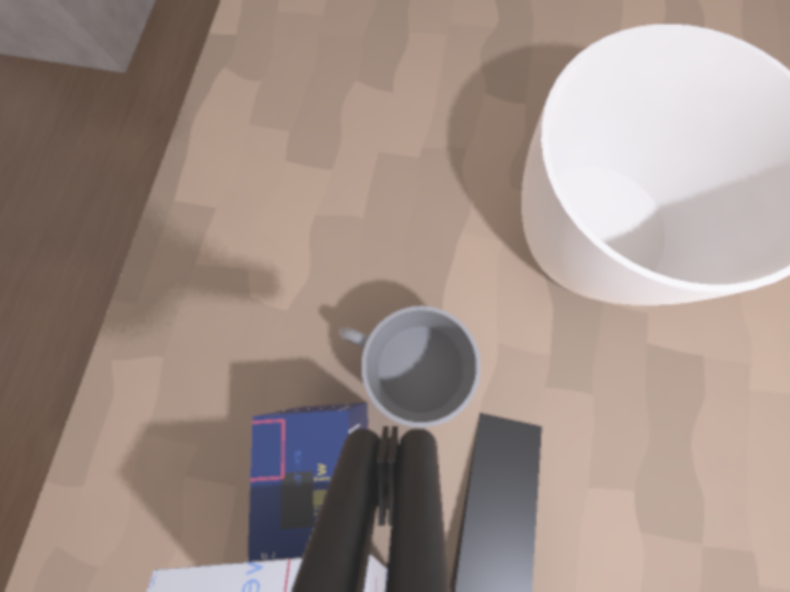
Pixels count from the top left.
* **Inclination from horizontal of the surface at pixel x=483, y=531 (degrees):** 12°
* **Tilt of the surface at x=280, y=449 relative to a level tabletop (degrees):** 0°
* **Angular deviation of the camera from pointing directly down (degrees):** 13°
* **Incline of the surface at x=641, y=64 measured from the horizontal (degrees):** 86°
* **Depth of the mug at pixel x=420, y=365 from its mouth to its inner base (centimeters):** 8.8 cm
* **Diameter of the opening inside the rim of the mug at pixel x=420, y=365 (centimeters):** 8.8 cm
